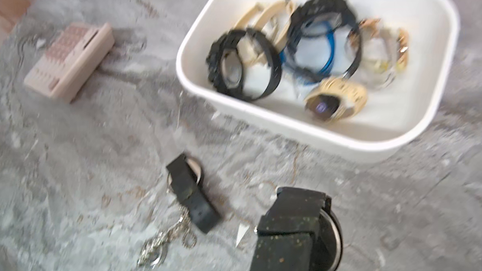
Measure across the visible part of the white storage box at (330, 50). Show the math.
True span ≈ 24.9 cm
Endpoints: (205, 5), (442, 91)
Span in pixels = √((442 - 205)² + (91 - 5)²) = 252 px
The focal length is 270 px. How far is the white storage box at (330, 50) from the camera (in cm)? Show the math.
Distance from the camera = focal length · true span / span in pixels = 270 · 24.9 / 252 = 26.7 cm
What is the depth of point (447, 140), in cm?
25.4
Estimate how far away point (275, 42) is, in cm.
29.6
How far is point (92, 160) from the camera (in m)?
0.350
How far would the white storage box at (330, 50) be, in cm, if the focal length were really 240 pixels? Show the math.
Distance from the camera = focal length · true span / span in pixels = 240 · 24.9 / 252 = 23.7 cm
